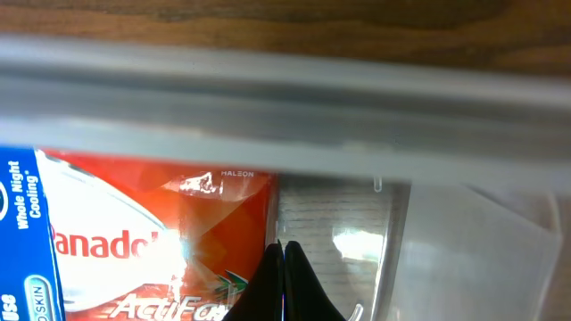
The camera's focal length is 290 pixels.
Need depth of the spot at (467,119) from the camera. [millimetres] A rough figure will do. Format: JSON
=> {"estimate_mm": 113}
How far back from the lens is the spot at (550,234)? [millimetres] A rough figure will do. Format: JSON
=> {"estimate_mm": 122}
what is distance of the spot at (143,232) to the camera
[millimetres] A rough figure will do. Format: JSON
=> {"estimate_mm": 82}
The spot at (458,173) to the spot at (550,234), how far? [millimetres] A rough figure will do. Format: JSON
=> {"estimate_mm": 50}
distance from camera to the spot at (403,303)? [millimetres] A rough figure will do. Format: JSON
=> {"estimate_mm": 132}
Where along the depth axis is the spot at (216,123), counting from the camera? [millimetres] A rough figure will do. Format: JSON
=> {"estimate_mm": 117}
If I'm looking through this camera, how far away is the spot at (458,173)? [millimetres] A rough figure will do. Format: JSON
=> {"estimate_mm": 118}
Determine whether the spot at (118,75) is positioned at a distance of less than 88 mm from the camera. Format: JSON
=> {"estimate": false}
